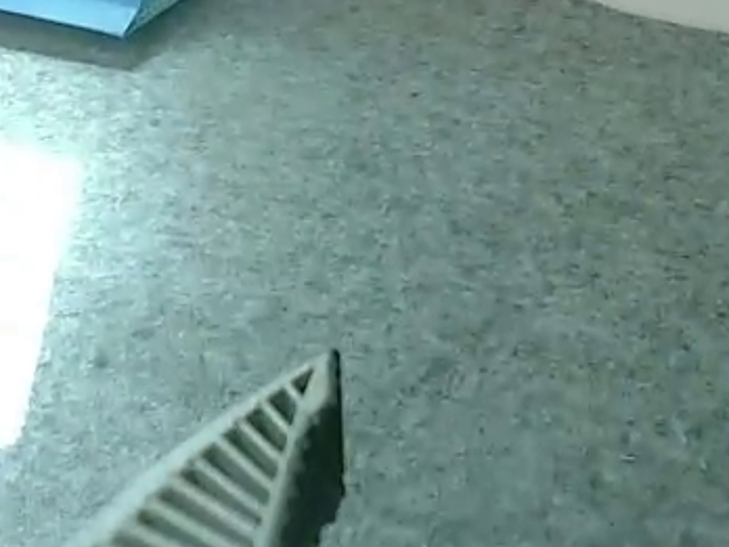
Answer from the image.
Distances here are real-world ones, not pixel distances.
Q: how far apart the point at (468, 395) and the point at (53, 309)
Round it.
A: Approximately 7 in
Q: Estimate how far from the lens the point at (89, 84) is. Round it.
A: Approximately 20 in
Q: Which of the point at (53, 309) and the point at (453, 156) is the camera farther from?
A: The point at (453, 156)
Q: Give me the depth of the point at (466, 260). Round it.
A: Approximately 16 in
